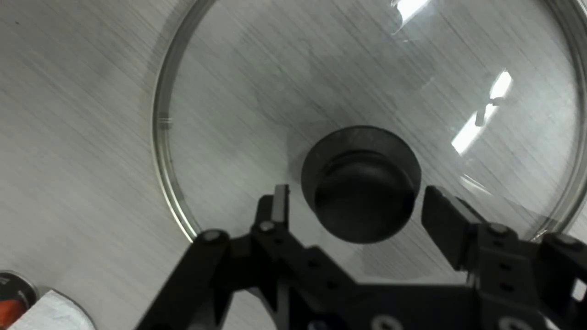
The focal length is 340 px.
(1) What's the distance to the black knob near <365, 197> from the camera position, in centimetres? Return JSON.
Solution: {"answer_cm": 15.7}
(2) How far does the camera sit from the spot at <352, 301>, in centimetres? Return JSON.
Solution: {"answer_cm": 8.0}
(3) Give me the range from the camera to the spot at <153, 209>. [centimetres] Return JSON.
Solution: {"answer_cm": 23.9}
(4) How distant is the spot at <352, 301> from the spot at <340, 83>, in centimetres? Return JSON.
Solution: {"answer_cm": 13.3}
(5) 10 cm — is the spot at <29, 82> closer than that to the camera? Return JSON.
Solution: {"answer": false}
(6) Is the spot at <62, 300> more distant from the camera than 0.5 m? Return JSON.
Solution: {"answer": false}
